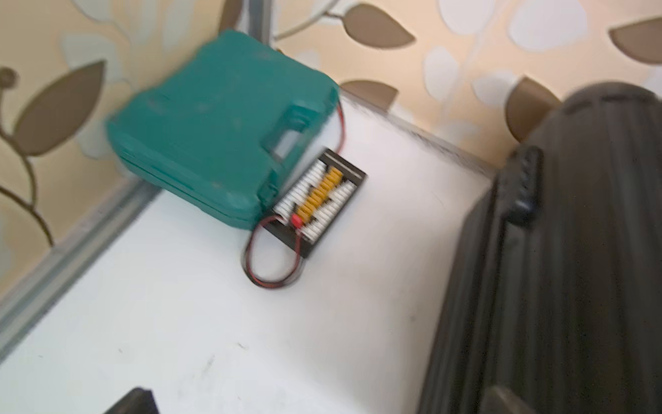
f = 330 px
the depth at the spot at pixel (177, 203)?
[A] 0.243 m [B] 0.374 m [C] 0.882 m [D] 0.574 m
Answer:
[B]
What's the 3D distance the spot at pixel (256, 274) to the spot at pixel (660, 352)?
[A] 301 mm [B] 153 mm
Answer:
[A]
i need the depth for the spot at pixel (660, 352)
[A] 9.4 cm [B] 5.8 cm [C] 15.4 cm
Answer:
[C]
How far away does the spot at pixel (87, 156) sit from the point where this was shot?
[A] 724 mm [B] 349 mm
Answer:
[B]
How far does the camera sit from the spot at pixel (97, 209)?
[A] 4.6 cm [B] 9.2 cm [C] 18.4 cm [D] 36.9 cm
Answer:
[D]
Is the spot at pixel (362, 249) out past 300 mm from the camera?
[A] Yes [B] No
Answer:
[A]
